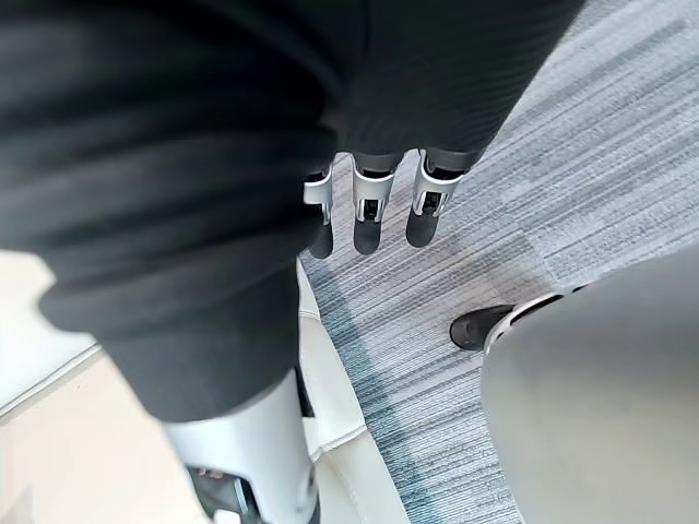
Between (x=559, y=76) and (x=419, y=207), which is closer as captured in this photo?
(x=419, y=207)

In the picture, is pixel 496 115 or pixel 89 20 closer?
pixel 89 20

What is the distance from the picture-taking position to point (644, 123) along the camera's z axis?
1.596 ft

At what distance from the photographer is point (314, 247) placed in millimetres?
153

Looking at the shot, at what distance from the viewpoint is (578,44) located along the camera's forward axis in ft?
1.742

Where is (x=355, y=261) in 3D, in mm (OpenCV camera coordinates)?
(27, -26, 632)

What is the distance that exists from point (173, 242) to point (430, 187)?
115 mm

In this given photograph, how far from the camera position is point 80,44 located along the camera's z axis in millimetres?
34

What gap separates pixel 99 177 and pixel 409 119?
5.9 cm

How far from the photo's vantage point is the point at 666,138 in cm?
47.5

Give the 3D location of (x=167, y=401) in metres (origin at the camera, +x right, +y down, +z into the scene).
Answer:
(-0.033, 0.024, 0.062)

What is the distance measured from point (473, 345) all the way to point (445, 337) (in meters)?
0.053

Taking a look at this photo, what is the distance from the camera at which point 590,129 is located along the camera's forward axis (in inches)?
20.11

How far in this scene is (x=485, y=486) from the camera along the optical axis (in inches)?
20.59

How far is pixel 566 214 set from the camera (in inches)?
20.02

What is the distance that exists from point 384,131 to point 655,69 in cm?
67.7

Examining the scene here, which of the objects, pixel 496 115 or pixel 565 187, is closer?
pixel 496 115

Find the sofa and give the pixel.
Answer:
[64, 448]
